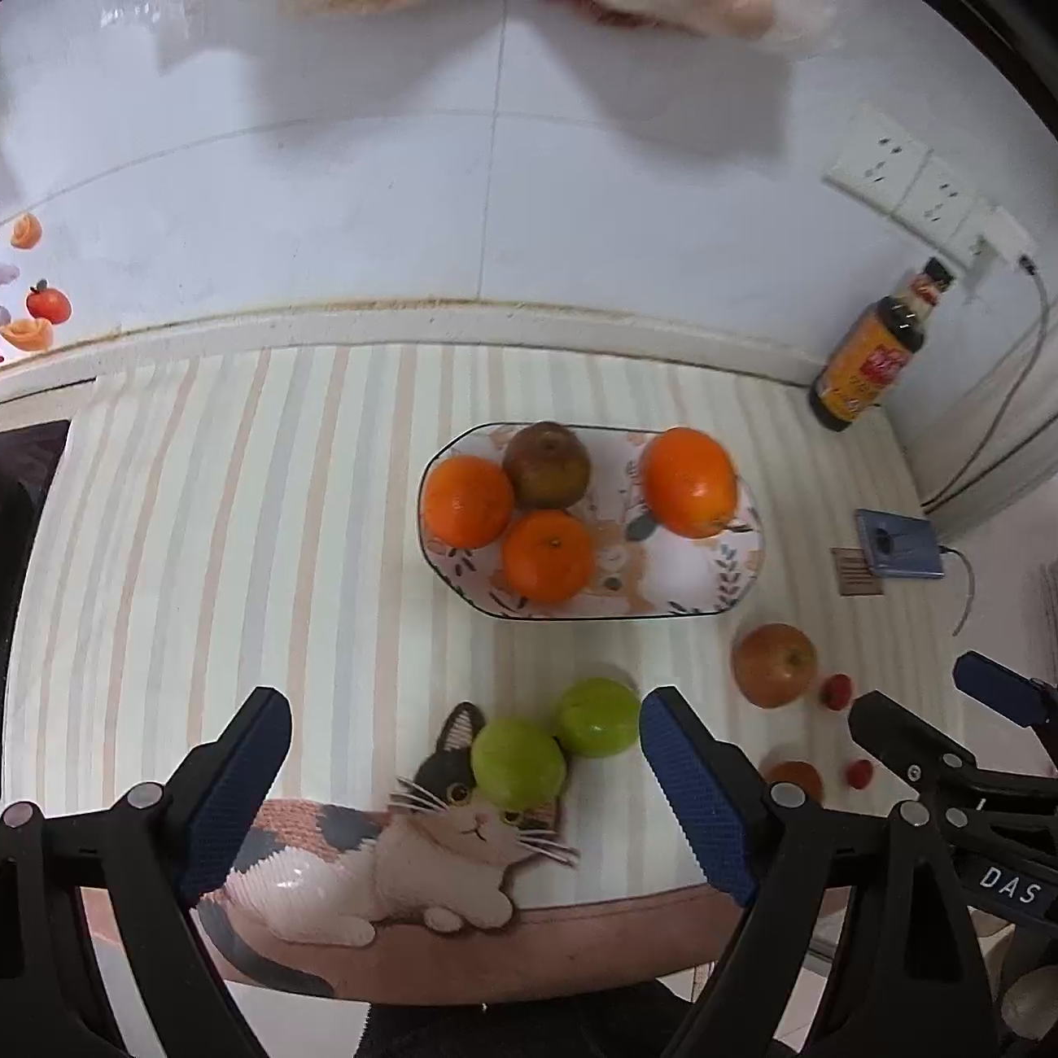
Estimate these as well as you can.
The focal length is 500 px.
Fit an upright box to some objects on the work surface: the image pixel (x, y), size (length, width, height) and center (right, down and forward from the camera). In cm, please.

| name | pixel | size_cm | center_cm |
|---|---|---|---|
| red apple | [773, 665] | [5.6, 4.8, 6.0] | [18.3, 10.2, 33.7] |

